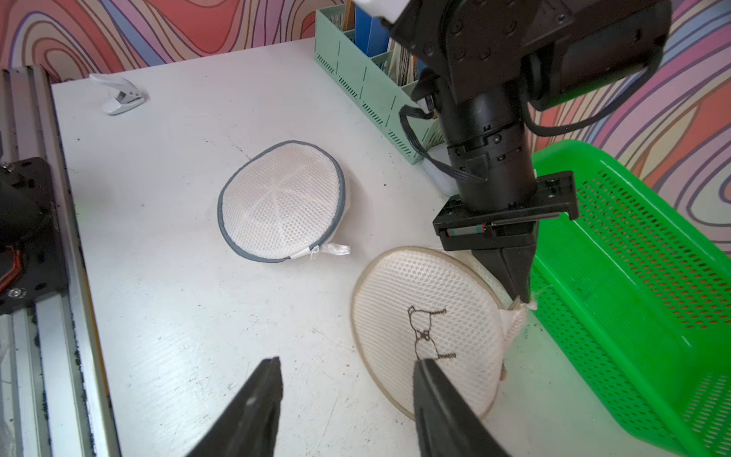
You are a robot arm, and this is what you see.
[request] is the grey bag @ (x=280, y=202) thinner than 3 inches across
Reply YES or NO.
[reply] NO
[request] need distance the grey bag @ (x=280, y=202) to the basket @ (x=652, y=245)
Measure in inches.
[reply] ~21.6 inches
[request] Range to the basket @ (x=652, y=245)? Measure in inches.
[reply] ~15.3 inches
